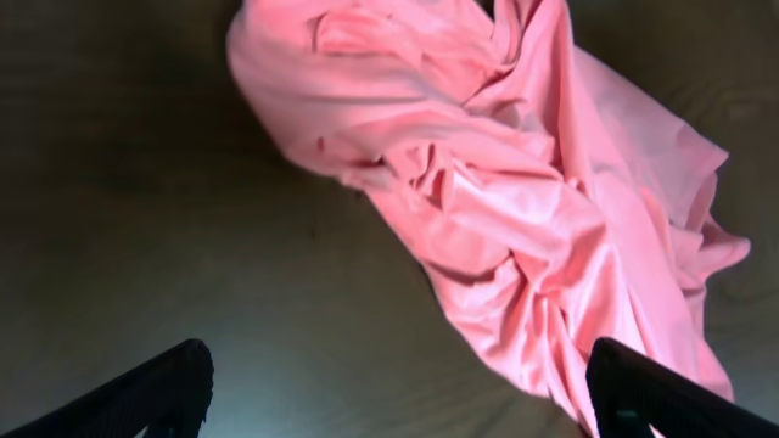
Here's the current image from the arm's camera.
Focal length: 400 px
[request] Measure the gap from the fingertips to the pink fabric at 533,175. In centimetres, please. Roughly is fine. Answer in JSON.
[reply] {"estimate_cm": 22}
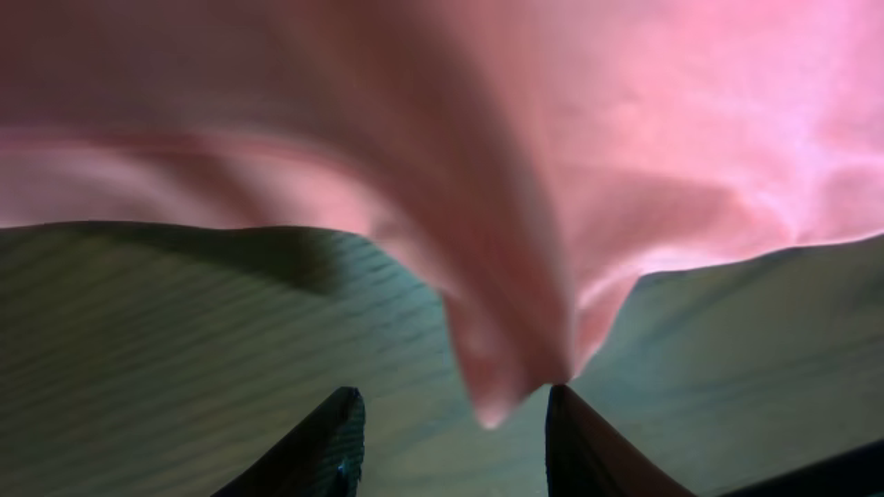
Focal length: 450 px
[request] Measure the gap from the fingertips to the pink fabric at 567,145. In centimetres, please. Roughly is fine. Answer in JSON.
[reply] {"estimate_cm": 6}
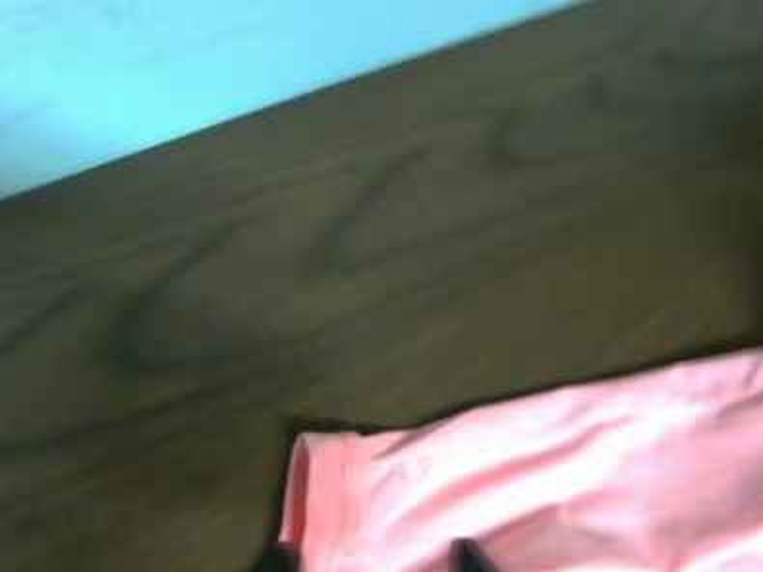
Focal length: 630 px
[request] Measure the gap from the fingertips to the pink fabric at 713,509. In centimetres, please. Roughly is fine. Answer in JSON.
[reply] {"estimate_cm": 26}
